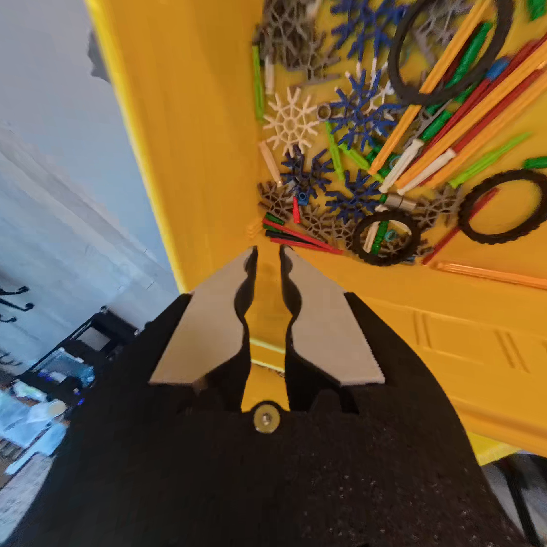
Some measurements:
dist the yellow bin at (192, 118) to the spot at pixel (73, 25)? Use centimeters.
15.5 cm
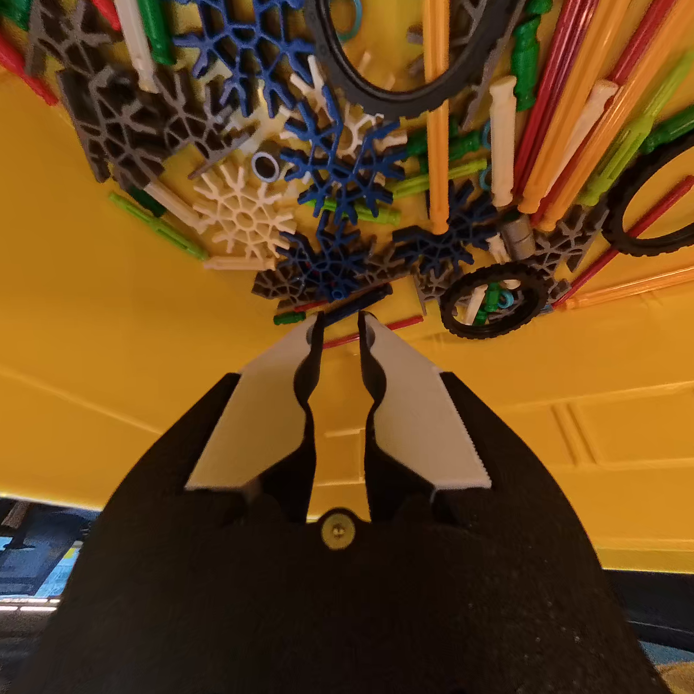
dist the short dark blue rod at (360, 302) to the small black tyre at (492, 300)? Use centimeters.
6.1 cm
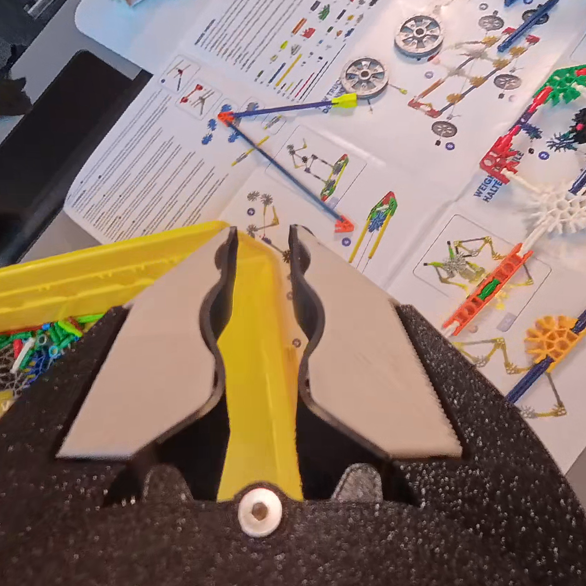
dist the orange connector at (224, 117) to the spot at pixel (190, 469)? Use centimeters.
30.8 cm
